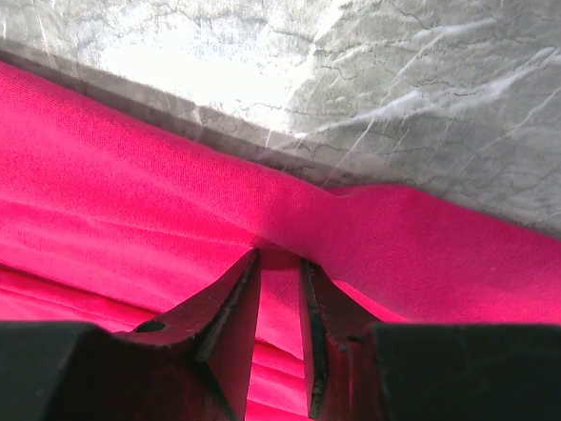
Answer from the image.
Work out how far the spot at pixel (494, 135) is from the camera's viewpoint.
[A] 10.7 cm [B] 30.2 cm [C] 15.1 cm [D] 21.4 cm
[A] 10.7 cm
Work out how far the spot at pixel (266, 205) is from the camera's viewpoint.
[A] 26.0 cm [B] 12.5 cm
[B] 12.5 cm
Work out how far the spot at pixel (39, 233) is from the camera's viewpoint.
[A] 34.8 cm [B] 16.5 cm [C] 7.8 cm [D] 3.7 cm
[B] 16.5 cm
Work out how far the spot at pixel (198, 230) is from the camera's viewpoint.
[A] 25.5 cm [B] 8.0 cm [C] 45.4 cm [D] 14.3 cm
[D] 14.3 cm
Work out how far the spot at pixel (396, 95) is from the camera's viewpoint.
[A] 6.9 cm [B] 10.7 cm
[B] 10.7 cm
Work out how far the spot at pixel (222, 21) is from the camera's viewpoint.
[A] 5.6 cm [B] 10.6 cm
[B] 10.6 cm
